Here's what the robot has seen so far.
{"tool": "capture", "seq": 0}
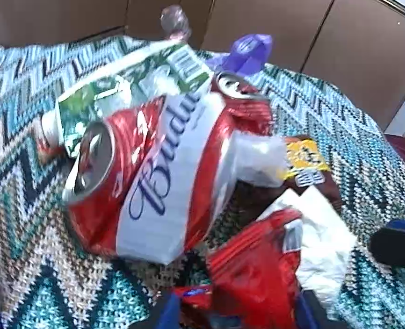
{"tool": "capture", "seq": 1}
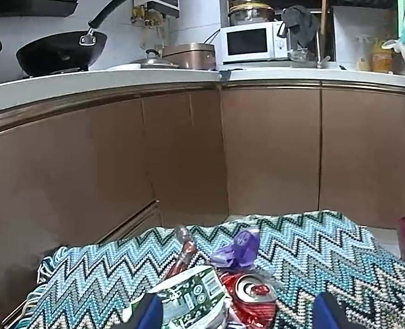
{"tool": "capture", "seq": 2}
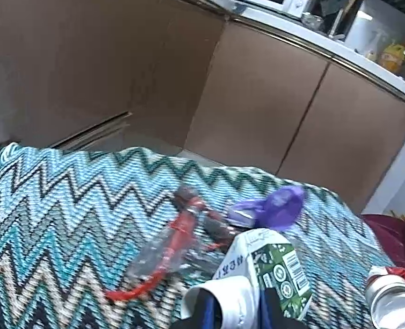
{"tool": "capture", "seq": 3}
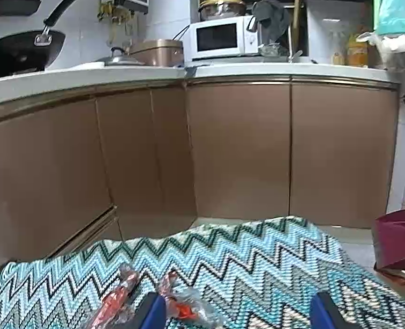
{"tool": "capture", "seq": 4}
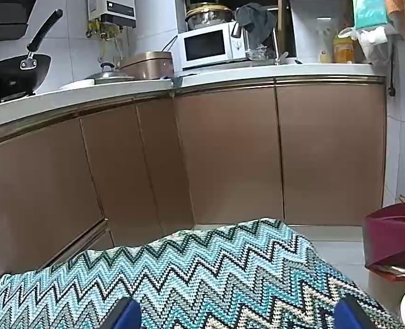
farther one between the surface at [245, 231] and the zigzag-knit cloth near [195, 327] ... The surface at [245, 231]
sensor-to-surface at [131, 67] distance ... 157.1 cm
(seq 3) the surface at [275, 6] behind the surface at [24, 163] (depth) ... 81.4 cm
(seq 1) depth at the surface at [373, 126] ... 106.1 cm
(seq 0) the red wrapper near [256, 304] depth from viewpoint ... 9.0 cm
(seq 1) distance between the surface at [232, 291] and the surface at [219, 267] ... 6.2 cm
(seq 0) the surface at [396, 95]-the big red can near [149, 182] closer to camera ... The big red can near [149, 182]
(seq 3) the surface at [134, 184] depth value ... 89.7 cm
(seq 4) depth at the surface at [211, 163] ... 131.2 cm
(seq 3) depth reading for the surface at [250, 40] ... 157.0 cm
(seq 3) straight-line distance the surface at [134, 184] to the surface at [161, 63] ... 89.5 cm
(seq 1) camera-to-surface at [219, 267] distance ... 37.7 cm
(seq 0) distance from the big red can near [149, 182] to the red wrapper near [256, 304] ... 7.6 cm
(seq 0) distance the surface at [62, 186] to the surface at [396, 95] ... 126.1 cm
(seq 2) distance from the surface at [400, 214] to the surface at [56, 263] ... 118.0 cm
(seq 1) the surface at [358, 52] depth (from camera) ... 144.3 cm
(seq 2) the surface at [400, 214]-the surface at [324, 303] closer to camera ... The surface at [324, 303]
